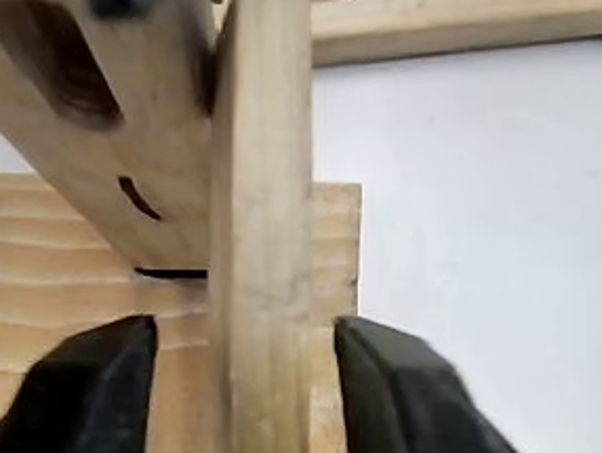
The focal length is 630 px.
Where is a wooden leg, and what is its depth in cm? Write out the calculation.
Position in the image: (264, 140)
Edge pixels: (213, 357), (306, 357)
Size in the image = 306 - 213 = 93 px
Actual size ≈ 1.2 cm
Distance from the camera = focal length × actual size / size in the image = 630 × 1.2 / 93 = 8.1 cm
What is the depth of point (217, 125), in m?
0.09
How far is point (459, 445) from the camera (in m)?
0.07
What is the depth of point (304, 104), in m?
0.09
